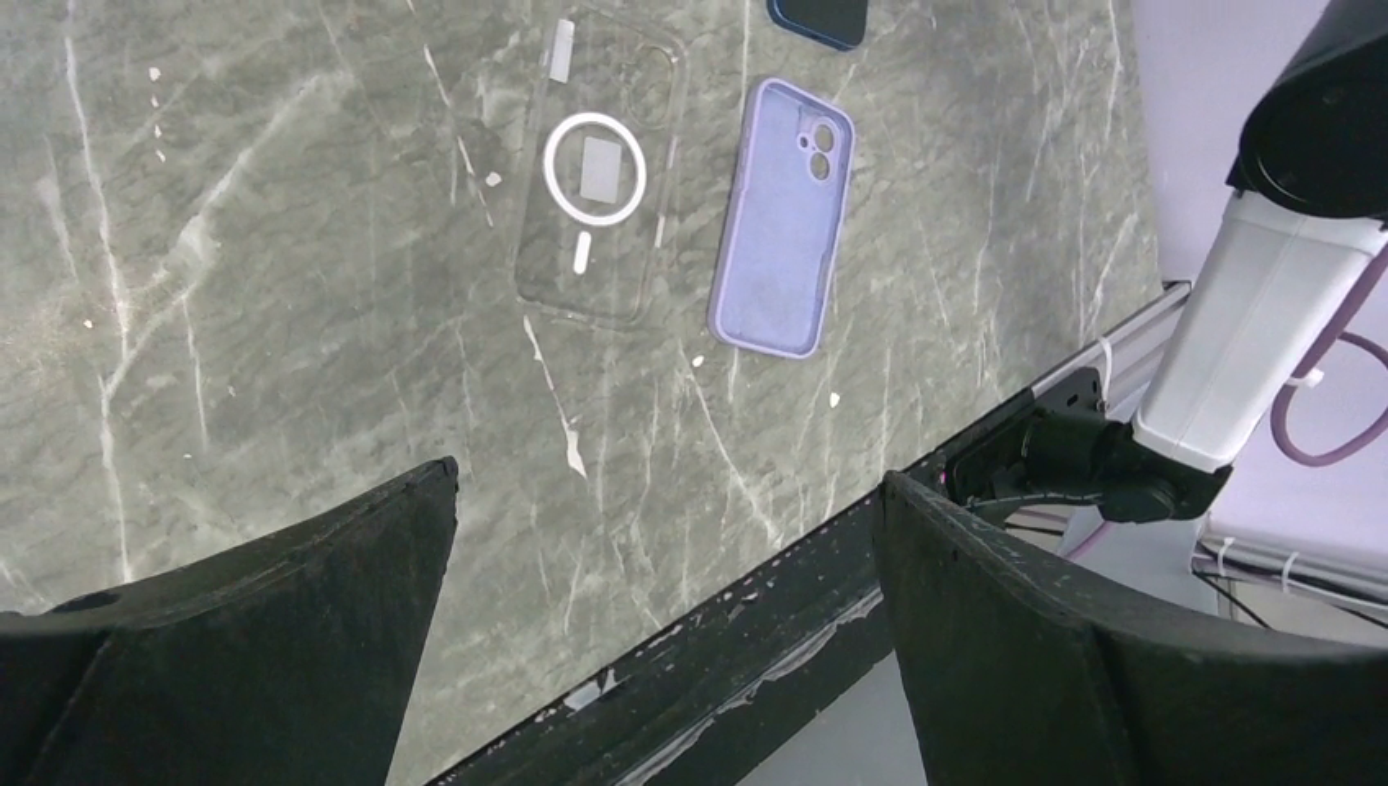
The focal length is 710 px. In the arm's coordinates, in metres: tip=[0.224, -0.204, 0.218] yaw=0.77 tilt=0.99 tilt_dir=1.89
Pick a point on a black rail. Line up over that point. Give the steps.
Black rail: at (770, 647)
Where the gripper would land: (433, 420)
Gap right in the image ~ 0.203 m
Gap up in the image ~ -0.150 m
Image right, in the arm's axes = (cos(yaw), sin(yaw)) = (cos(0.77), sin(0.77)) = (0.718, 0.696)
Image up, in the arm's axes = (-sin(yaw), cos(yaw)) = (-0.696, 0.718)
Move = gap right * image right + gap up * image up = 0.203 * (0.718, 0.696) + (-0.150) * (-0.696, 0.718) = (0.250, 0.034) m
New position = tip + move = (0.224, -0.204) + (0.250, 0.034) = (0.474, -0.170) m
Distance to move = sqrt(0.250**2 + 0.034**2) = 0.252 m
Lined up before the move (within 0.02 m)? 0.252 >= 0.02, so no
